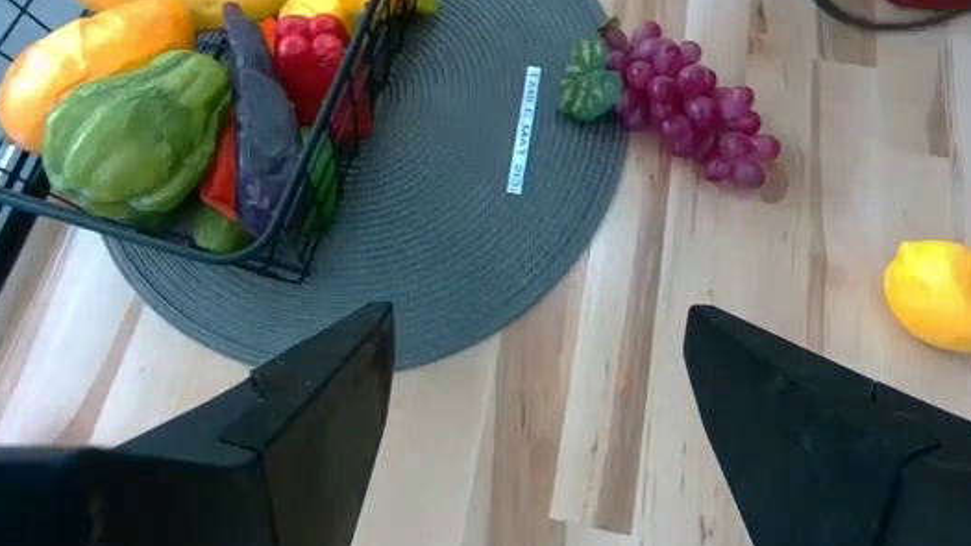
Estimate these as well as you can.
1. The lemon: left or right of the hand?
right
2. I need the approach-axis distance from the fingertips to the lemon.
18.6cm
